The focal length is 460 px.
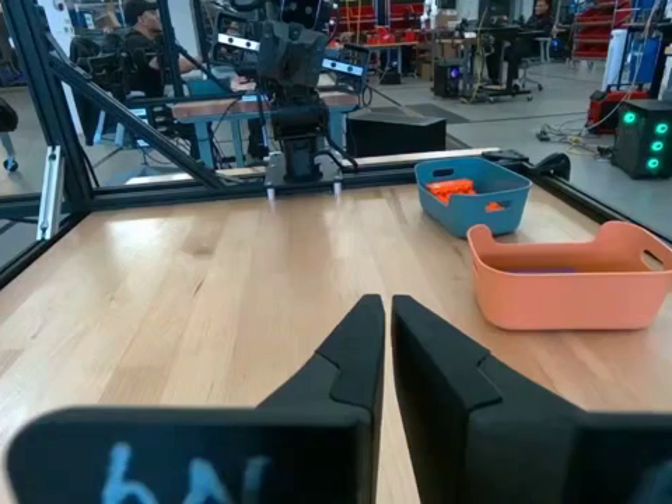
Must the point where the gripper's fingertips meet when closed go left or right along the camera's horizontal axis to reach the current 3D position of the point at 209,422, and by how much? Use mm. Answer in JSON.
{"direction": "left", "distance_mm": 21}

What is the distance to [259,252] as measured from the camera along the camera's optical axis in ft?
1.799

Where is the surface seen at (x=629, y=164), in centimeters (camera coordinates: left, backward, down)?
(-222.9, -338.5, -66.6)

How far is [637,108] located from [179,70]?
3.191m

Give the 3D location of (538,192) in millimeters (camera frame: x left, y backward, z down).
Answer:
(-303, -672, -89)

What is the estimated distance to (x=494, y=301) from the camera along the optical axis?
1.209 ft

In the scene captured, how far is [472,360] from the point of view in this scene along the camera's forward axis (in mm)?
76

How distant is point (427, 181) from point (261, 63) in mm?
274

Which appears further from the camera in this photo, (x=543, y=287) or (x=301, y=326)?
(x=301, y=326)

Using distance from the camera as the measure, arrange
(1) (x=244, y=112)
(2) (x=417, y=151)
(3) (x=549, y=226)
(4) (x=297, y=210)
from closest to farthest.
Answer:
(3) (x=549, y=226)
(4) (x=297, y=210)
(1) (x=244, y=112)
(2) (x=417, y=151)

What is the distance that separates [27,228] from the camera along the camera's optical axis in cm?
70.4

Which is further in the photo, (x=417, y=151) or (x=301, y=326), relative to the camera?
(x=417, y=151)

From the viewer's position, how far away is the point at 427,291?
0.441m

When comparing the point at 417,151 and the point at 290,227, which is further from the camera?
the point at 417,151

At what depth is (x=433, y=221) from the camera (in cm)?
60.1

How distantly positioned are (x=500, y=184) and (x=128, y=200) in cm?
57.3

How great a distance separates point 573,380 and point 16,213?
80.7 cm

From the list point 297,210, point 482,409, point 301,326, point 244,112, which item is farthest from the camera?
point 244,112

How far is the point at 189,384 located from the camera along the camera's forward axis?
1.122ft

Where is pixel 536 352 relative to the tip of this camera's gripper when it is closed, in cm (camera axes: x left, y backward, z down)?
(-14.6, -24.2, 6.1)

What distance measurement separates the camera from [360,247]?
54.3 cm

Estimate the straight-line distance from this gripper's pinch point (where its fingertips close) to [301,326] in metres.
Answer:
0.299

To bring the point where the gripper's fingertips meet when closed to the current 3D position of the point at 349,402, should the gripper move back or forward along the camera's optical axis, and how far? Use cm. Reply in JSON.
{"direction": "back", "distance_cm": 4.8}

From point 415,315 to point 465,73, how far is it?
642.4cm

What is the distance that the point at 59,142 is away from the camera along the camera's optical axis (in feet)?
2.214

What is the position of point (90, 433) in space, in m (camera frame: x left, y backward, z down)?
(0.019, -0.035, 0.014)

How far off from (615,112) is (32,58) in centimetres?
479.1
